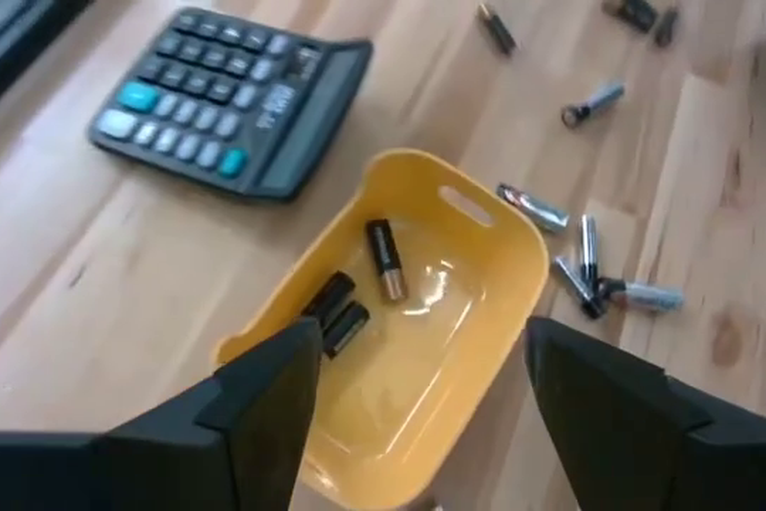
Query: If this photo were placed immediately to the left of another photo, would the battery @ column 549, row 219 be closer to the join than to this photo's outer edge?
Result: yes
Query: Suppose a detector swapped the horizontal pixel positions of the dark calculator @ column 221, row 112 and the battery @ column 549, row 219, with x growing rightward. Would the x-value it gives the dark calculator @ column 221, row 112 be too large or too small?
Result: too large
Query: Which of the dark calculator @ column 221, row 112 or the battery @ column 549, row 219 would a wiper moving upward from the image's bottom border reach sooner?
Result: the battery
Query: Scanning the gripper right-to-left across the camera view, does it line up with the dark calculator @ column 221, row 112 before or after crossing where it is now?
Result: after
